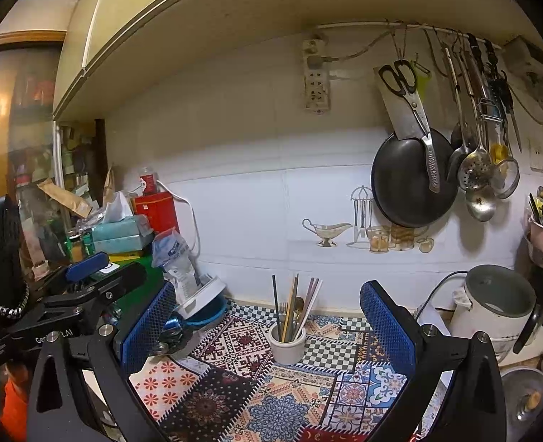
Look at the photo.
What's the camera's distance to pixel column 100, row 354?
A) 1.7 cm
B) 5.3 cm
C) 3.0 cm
B
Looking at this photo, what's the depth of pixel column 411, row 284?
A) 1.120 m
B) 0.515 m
B
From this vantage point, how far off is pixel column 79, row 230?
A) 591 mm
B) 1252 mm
A
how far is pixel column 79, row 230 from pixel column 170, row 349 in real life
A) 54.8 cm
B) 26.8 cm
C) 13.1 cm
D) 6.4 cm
A
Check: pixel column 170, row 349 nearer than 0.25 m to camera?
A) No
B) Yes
A
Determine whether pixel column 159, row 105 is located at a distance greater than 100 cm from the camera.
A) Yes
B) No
B
